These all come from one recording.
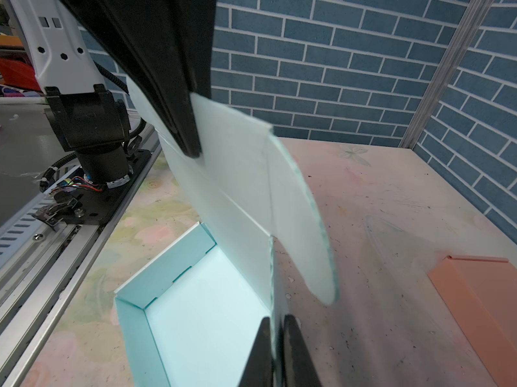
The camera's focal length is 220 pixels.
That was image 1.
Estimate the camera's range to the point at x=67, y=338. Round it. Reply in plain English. It's 23 centimetres away.
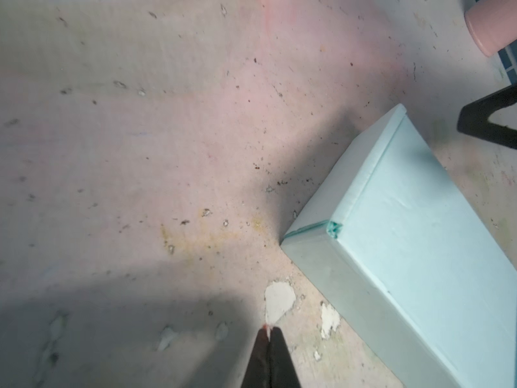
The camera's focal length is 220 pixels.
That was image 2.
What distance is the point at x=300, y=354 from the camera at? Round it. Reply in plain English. 11 centimetres.
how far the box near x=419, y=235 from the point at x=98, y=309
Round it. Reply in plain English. They're about 15 centimetres apart.
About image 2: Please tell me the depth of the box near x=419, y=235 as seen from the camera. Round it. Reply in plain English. The box near x=419, y=235 sits about 11 centimetres away.
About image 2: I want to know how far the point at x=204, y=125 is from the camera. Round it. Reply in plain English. Around 12 centimetres.
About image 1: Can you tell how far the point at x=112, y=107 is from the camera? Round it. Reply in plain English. Somewhere near 32 centimetres.
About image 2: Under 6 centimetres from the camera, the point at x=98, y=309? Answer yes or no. No.
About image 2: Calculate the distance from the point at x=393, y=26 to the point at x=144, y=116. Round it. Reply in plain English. About 30 centimetres.
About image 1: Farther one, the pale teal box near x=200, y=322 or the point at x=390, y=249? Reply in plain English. I'd go with the point at x=390, y=249.
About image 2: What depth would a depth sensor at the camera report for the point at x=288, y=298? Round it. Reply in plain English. Looks like 11 centimetres.
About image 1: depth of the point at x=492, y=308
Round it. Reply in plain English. Roughly 23 centimetres from the viewpoint.
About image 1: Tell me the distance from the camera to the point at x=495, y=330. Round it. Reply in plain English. Approximately 22 centimetres.
